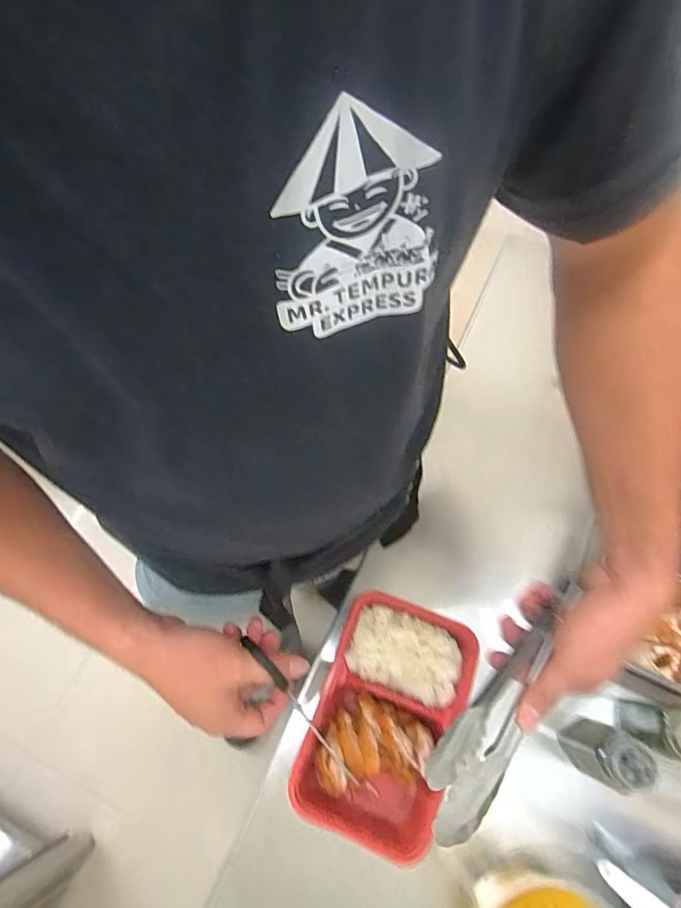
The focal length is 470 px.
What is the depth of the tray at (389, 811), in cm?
48.8
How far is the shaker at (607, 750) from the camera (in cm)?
45.0
